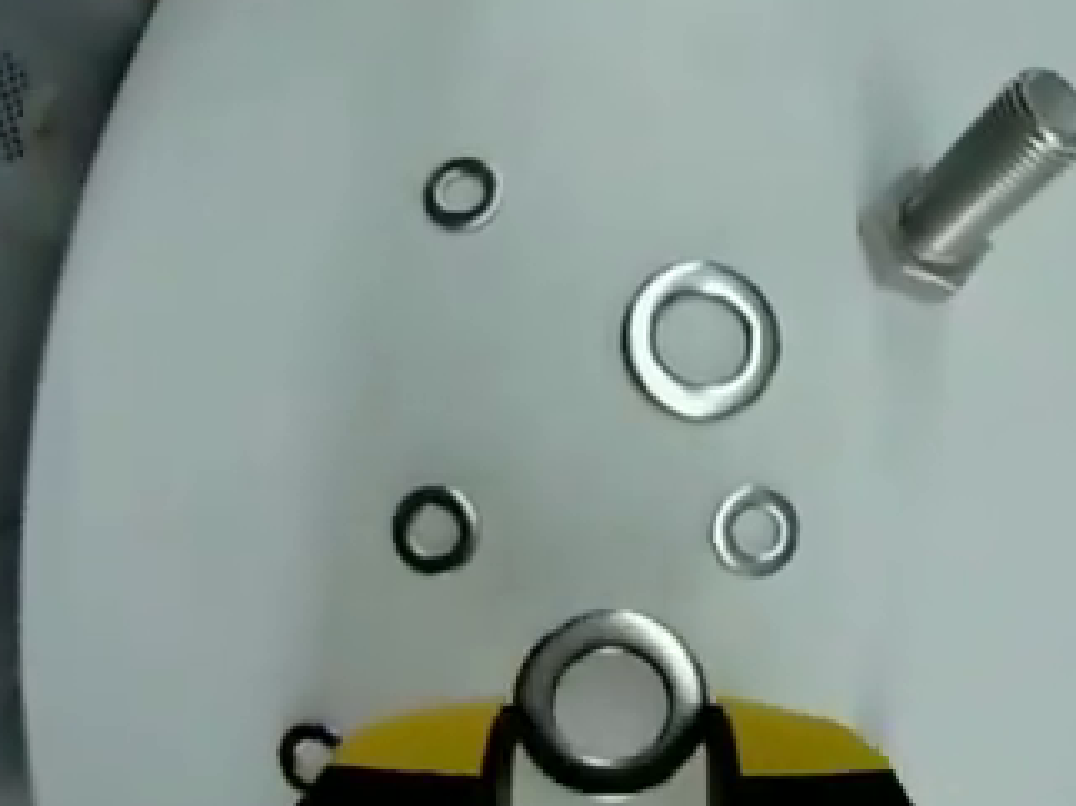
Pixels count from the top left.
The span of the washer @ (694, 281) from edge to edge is 3.6 centimeters.
